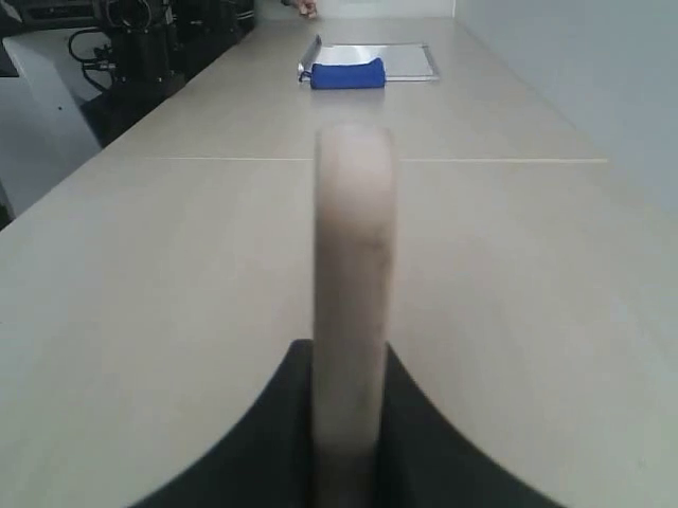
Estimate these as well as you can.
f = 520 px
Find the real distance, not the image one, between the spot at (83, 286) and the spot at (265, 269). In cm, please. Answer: I'd say 16.0cm.
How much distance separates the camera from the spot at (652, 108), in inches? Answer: Depth: 23.7in.
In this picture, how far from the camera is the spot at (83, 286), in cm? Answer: 46.8cm or so.
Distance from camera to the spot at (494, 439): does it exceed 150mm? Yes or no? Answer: yes
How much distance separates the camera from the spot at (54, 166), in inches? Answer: I'd say 50.9in.
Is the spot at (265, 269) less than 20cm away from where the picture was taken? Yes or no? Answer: no
